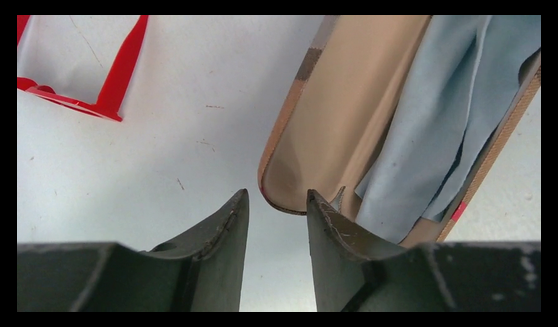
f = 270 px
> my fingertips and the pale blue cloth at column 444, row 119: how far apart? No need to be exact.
4 inches
